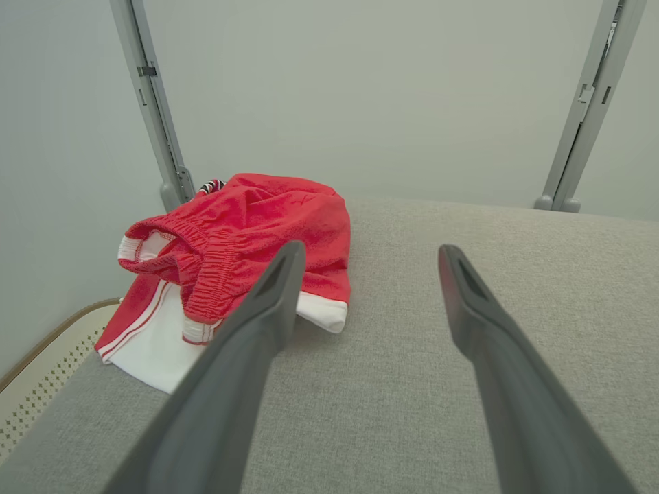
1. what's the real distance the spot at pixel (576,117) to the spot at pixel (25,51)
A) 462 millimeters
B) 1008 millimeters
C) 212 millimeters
B)
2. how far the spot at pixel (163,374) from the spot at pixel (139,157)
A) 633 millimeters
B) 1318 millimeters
A)
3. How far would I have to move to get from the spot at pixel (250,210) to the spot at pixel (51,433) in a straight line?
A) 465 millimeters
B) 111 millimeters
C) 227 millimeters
C)
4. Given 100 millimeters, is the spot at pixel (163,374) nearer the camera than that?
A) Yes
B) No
B)
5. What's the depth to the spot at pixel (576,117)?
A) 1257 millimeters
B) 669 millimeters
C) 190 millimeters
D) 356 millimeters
B)
